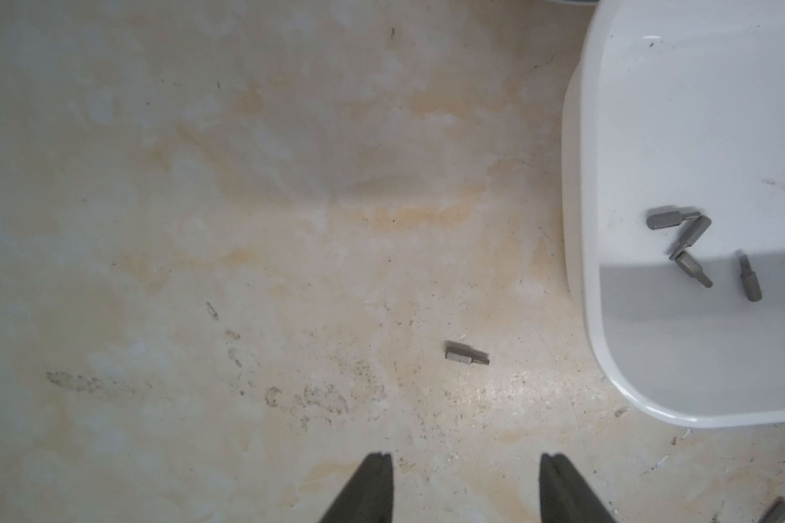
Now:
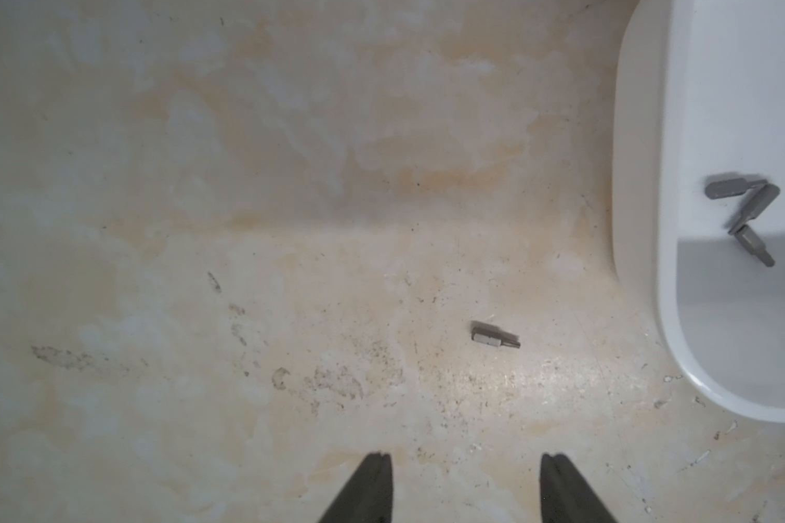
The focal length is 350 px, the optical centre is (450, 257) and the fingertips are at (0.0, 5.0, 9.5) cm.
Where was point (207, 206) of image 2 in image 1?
[206, 244]
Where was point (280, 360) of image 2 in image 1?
[273, 379]
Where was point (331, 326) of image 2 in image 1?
[318, 348]
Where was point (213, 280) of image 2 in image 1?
[211, 309]
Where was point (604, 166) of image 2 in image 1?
[557, 202]
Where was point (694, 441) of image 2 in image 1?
[653, 446]
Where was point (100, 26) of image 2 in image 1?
[112, 92]
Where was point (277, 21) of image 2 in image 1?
[266, 84]
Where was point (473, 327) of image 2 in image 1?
[447, 346]
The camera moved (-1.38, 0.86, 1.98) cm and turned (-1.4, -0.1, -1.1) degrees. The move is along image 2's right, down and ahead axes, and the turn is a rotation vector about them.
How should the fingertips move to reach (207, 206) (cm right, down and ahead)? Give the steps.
In image 1: (206, 244)
Lens distortion: small, but non-square pixels can throw off triangulation
Estimated depth ≈ 16.3 cm
Right of the camera ≈ -11.4 cm
Down from the camera ≈ -2.2 cm
From the fingertips = (right, down, depth) − fingertips = (-11.4, -2.2, 16.3) − (0.0, 5.0, 9.5) = (-11.4, -7.2, 6.8) cm
Is that point where the fingertips would close? no
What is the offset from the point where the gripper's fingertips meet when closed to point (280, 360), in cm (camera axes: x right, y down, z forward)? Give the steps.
In image 1: (273, 379)
Lens distortion: small
Without the rotation = (273, 379) rotated by (1.4, 0.1, 1.1) degrees = (273, 366)
Disparity in x = 273 − 280 = -7 px, too small to triangulate
Estimated depth ≈ 18.1 cm
Right of the camera ≈ -8.8 cm
Down from the camera ≈ 5.0 cm
From the fingertips = (right, down, depth) − fingertips = (-8.8, 5.0, 18.1) − (0.0, 5.0, 9.5) = (-8.8, 0.0, 8.6) cm
Is that point where the fingertips would close? no
